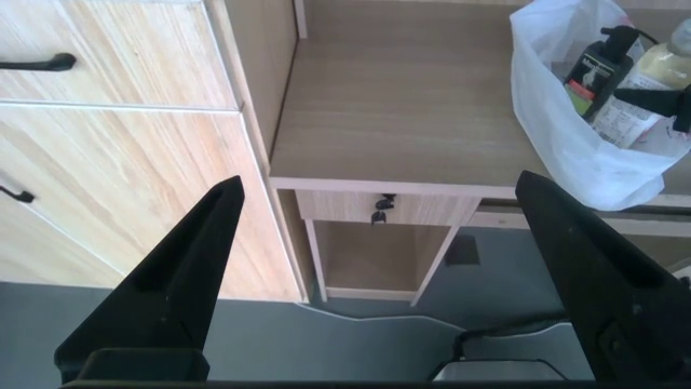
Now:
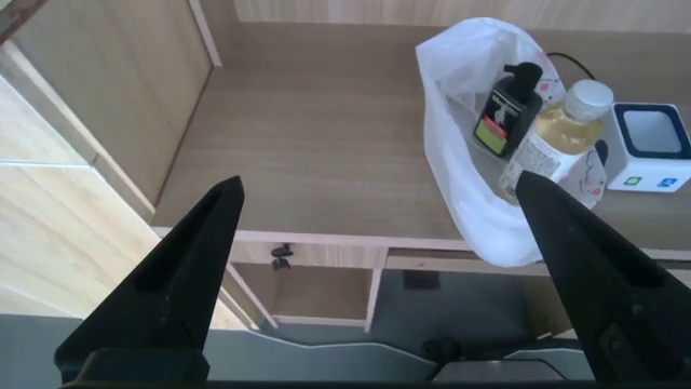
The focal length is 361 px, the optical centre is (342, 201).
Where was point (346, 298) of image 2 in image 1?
[398, 270]
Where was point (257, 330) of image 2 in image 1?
[307, 303]
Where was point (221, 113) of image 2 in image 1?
[315, 80]
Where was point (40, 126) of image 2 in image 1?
[214, 69]
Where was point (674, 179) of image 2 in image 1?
out of view
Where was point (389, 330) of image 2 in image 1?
[434, 304]
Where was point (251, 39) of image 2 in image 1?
[329, 14]
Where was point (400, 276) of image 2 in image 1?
hidden
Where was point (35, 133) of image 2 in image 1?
[205, 76]
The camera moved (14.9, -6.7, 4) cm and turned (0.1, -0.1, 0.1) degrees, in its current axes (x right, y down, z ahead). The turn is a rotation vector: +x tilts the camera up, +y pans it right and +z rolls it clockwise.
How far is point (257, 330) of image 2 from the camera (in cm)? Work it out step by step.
Same point in image 1: (307, 303)
Lens distortion: small
Without the rotation = (307, 303) rotated by (-0.1, 0.1, -0.1) degrees = (308, 304)
Disparity in x = 308 - 257 = 51 px
Pixels from centre = 308 - 342 = -34 px
Depth = (focal length * move right - pixels from centre * move ahead) / disparity = (361 * 14.9 - (-34) * 4) / 51 = (5378.9 - (-136)) / 51 = 5514.9 / 51 = 108.1 cm
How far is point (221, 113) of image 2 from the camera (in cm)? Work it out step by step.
Same point in image 1: (315, 80)
Lens distortion: small
Without the rotation = (315, 80) rotated by (-0.1, 0.1, -0.1) degrees = (315, 81)
Disparity in x = 315 - 221 = 94 px
Pixels from centre = 315 - 342 = -27 px
Depth = (focal length * move right - pixels from centre * move ahead) / disparity = (361 * 14.9 - (-27) * 4) / 94 = (5378.9 - (-108)) / 94 = 5486.9 / 94 = 58.4 cm
